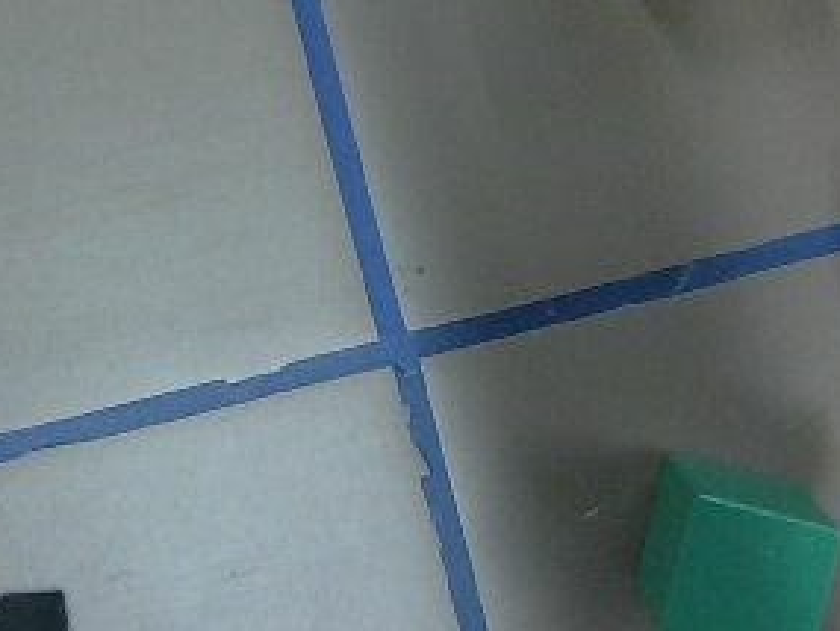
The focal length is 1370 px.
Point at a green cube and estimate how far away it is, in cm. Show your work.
Location: (738, 552)
Endpoints: (649, 540), (832, 586)
Size in pixels = √((832 - 649)² + (586 - 540)²) = 189 px
Actual size ≈ 5.9 cm
Depth = focal length · actual size / size in pixels = 1370 · 5.9 / 189 = 42.8 cm
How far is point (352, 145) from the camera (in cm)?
48.0
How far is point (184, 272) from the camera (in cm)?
48.4
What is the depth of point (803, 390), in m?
0.481
